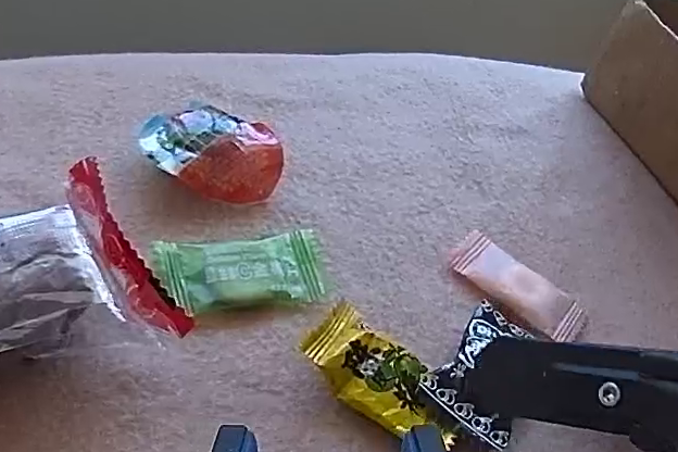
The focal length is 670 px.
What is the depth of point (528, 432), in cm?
17.8
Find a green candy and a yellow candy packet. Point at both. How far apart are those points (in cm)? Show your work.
Green candy: at (285, 264), depth ≈ 19.1 cm
Yellow candy packet: at (375, 377), depth ≈ 16.7 cm
Gap across the image ≈ 3.8 cm
Depth gap = 19.1 - 16.7 = 2.4 cm
Total distance = √(gap across the image² + depth gap²) = √(3.8² + 2.4²) = 4.5 cm
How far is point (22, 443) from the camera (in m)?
0.139
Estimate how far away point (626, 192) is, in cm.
26.9
